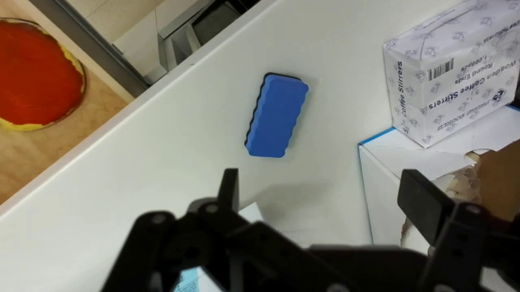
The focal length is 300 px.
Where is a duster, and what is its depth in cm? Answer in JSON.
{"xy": [278, 114], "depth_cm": 36.1}
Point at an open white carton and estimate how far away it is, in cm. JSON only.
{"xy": [382, 190], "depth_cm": 45.4}
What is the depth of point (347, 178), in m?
0.493
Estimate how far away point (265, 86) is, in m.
0.345
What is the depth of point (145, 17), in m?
0.940
